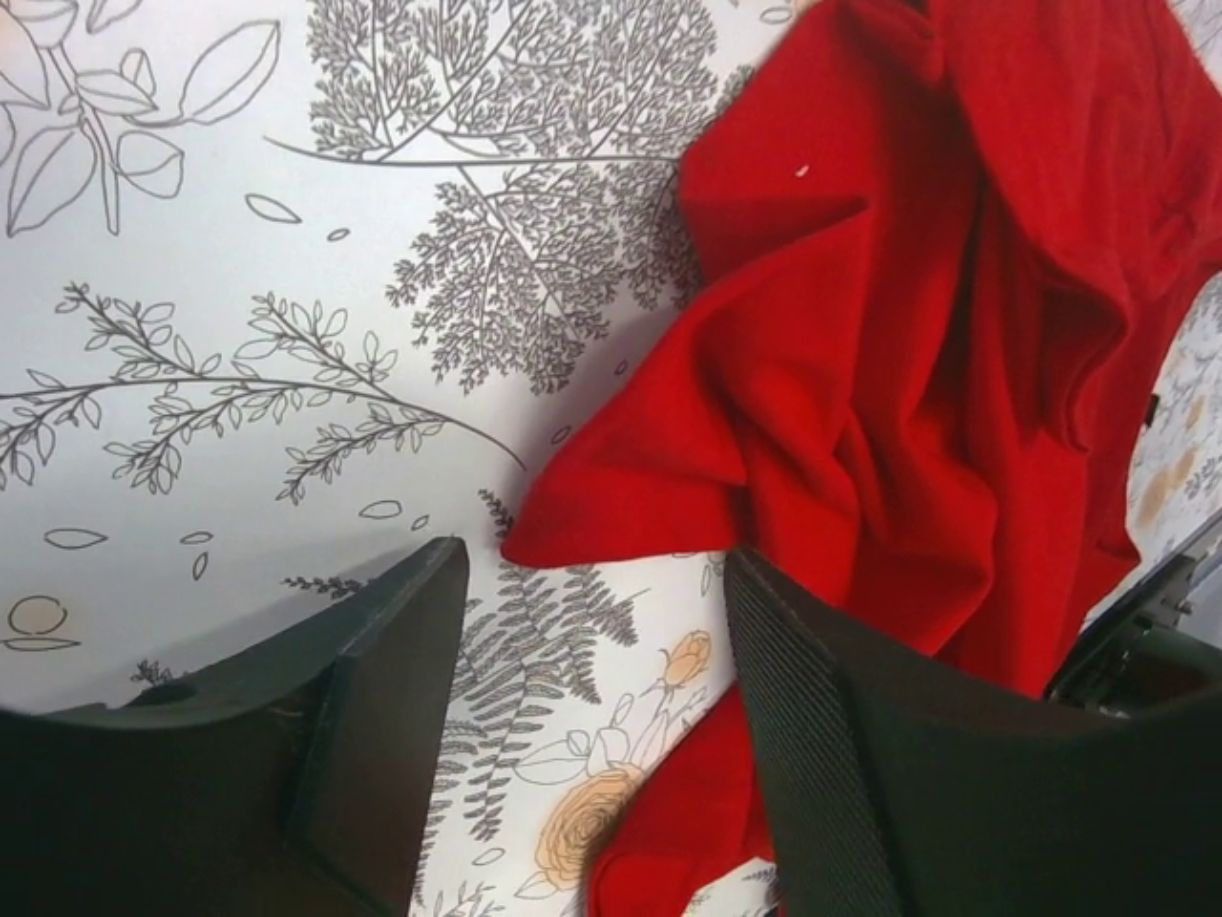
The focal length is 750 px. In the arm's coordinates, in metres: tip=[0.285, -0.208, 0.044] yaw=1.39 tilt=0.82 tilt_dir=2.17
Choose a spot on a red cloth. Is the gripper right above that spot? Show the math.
Red cloth: at (951, 209)
Going straight down, the gripper lands at: (536, 524)
Offset right in the image ≈ 0.128 m
Offset up in the image ≈ 0.065 m
Image right, in the arm's axes = (cos(yaw), sin(yaw)) = (cos(1.39), sin(1.39)) = (0.180, 0.984)
Image up, in the arm's axes = (-sin(yaw), cos(yaw)) = (-0.984, 0.180)
Move = offset right × image right + offset up × image up = 0.128 × (0.180, 0.984) + 0.065 × (-0.984, 0.180) = (-0.041, 0.138) m
Goal = tip + move = (0.285, -0.208) + (-0.041, 0.138) = (0.244, -0.070) m
Length of the move = √((-0.041)² + 0.138²) = 0.144 m
Lined up (within 0.02 m)? 0.144 ≥ 0.02, so no
